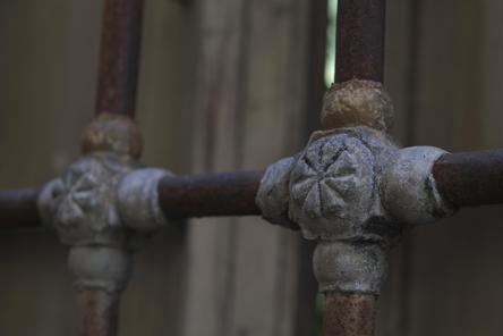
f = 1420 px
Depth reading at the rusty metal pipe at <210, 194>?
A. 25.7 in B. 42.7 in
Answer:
A. 25.7 in
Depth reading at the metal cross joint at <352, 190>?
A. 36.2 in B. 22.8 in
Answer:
B. 22.8 in
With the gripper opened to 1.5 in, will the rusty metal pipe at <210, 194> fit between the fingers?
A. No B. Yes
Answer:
B. Yes
